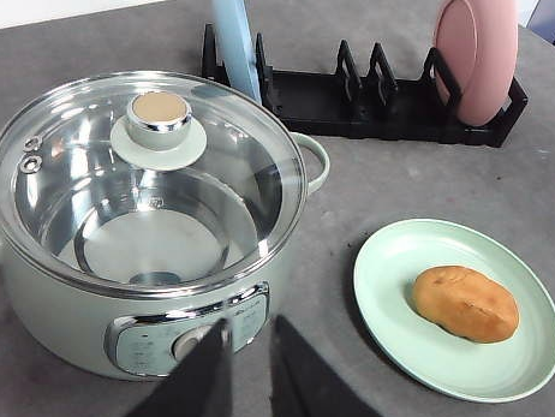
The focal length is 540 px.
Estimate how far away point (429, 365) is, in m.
0.49
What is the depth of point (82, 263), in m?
0.48
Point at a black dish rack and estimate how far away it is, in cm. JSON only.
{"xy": [346, 105], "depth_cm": 73.4}
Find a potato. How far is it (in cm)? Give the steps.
Location: (455, 297)
Opposite edges: (451, 331), (482, 275)
Span in pixels = sqrt((482 - 451)^2 + (331 - 275)^2) = 64 px
Real span: about 5.9 cm
Depth = focal length * real span / span in pixels = 540 * 5.9 / 64 = 49.8 cm
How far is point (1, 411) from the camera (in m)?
0.42
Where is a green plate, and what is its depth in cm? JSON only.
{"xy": [503, 370], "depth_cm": 49.9}
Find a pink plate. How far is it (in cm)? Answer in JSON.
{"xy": [475, 34], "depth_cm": 63.3}
